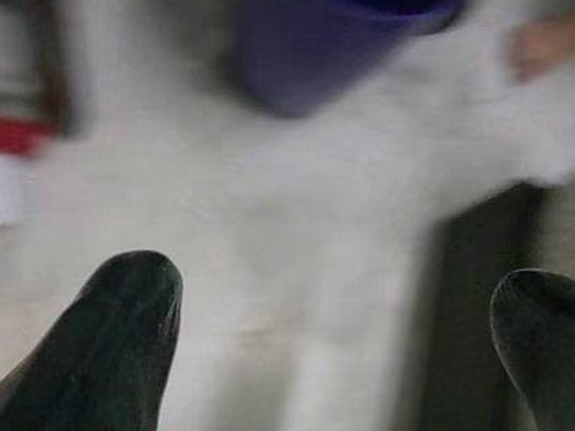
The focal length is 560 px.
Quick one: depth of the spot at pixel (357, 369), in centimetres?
Maybe 76.9 centimetres.
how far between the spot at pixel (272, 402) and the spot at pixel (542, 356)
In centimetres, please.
My estimate is 67.1 centimetres.
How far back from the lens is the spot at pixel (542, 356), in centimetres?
Roughly 8.5 centimetres from the viewpoint.
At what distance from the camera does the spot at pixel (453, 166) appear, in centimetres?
90.7 centimetres from the camera.
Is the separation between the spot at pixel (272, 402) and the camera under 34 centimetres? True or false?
false
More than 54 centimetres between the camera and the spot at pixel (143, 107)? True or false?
true
